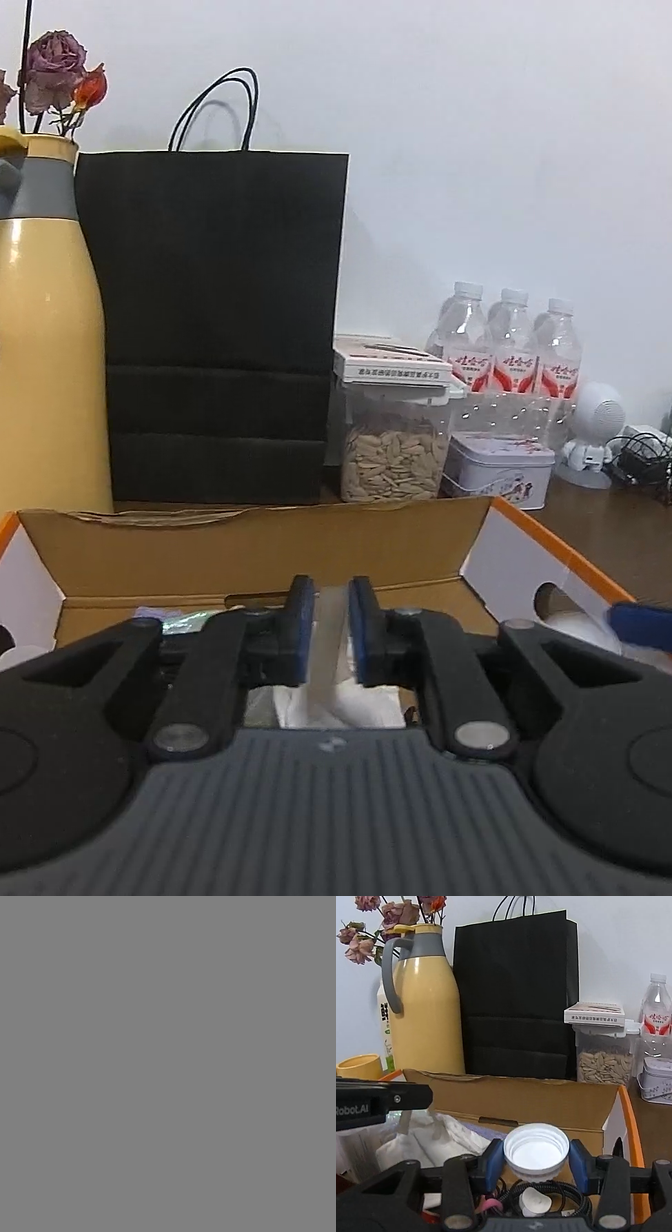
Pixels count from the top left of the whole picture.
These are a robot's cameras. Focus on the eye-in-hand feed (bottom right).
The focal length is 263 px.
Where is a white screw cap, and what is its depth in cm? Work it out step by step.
Position in the image: (536, 1151)
Edges: (504, 1154), (569, 1150)
Size in the image = sqrt((569 - 504)^2 + (1154 - 1150)^2) = 65 px
Actual size ≈ 3.0 cm
Depth = focal length * actual size / size in the image = 263 * 3.0 / 65 = 12.1 cm
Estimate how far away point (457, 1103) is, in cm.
36.9
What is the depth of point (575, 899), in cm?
46.1
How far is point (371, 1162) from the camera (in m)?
0.199
